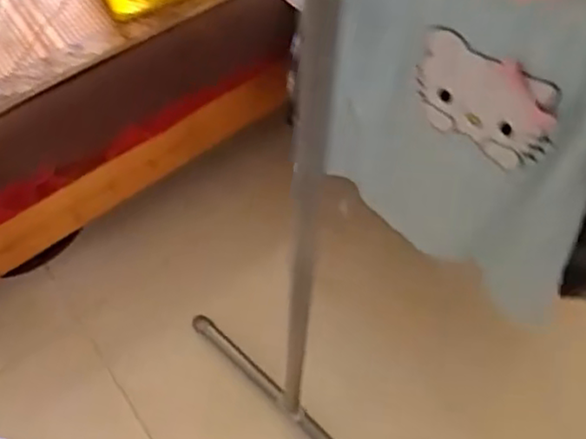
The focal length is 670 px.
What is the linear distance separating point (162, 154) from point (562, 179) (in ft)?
2.314

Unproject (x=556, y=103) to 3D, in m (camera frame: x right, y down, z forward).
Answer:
(0.264, -0.118, 0.687)

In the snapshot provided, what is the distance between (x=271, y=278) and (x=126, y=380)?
1.047 ft

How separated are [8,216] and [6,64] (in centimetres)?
23.7

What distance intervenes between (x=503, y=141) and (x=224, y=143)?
606 millimetres

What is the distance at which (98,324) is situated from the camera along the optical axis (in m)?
1.283

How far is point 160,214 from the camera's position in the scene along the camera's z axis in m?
1.318

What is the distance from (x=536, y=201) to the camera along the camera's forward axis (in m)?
0.845

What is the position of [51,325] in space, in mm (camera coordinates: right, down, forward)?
(-457, 199, 1276)

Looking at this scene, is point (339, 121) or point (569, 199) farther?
point (339, 121)

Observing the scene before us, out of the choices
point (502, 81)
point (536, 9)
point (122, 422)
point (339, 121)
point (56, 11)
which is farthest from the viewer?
point (122, 422)

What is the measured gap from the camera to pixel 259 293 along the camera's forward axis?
1267mm

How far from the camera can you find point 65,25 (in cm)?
95.7

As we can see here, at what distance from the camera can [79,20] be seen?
0.963 m

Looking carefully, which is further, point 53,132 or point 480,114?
point 53,132

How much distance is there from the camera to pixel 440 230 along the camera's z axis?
105.5cm

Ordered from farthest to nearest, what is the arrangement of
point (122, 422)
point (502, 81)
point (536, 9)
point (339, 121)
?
point (122, 422) > point (339, 121) > point (502, 81) > point (536, 9)

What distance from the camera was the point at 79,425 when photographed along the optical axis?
121.3cm

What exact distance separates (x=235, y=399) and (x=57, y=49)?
65.4 centimetres

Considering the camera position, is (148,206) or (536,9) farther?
(148,206)

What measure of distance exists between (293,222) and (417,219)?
24.2cm

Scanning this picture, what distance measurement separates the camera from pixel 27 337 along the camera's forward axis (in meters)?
1.266

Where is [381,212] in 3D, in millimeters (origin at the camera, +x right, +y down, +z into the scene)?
(143, -15, 1120)
